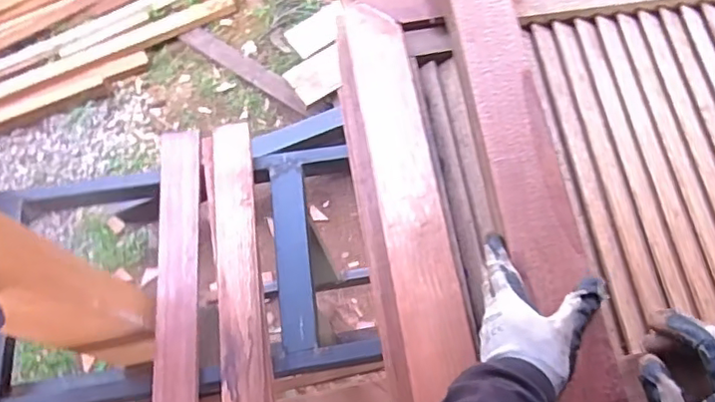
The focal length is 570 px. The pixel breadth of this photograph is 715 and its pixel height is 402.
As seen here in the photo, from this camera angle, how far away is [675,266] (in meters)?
0.505

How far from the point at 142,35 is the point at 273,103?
0.655 metres

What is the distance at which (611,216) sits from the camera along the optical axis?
20.95 inches

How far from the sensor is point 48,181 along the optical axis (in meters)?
2.394

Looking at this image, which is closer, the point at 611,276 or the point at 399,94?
the point at 611,276

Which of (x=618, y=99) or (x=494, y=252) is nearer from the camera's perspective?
(x=494, y=252)

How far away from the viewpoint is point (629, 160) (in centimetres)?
55.4

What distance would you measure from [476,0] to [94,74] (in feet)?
7.519

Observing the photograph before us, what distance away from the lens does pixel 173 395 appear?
3.016ft

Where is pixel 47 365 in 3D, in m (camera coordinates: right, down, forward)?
(-1.020, 0.555, 2.077)

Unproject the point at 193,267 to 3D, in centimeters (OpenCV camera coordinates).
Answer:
(-26.2, 11.2, 99.3)

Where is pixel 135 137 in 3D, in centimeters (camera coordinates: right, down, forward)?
(-86.9, -25.3, 245.4)

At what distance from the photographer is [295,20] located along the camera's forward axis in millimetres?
2521

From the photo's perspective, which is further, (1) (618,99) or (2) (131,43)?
(2) (131,43)

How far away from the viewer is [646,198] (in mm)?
535

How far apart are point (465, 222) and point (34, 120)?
2.384m

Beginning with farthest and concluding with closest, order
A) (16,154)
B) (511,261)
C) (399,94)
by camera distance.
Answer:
(16,154), (399,94), (511,261)

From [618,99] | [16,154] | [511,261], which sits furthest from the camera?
[16,154]

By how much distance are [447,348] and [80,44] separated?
2.459 metres

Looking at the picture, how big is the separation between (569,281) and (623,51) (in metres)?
0.295

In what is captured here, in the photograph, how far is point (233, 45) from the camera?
2.558 m

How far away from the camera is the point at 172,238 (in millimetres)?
1021

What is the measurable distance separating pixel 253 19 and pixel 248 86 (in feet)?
1.032
